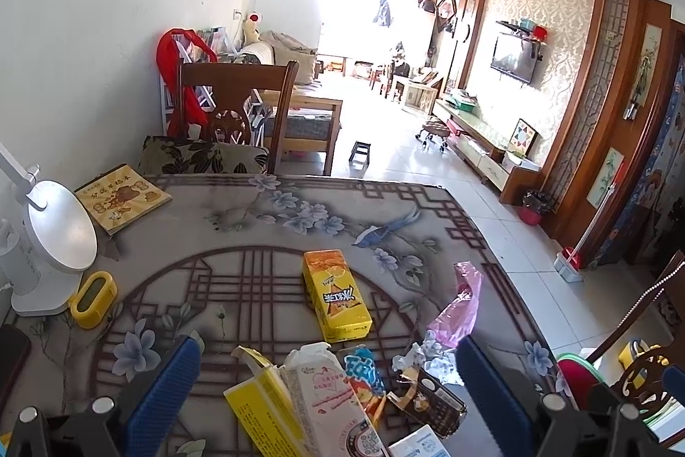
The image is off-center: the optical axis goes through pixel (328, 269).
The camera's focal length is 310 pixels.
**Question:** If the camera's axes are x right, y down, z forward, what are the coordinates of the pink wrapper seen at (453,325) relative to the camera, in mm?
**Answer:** (170, 104, 393)

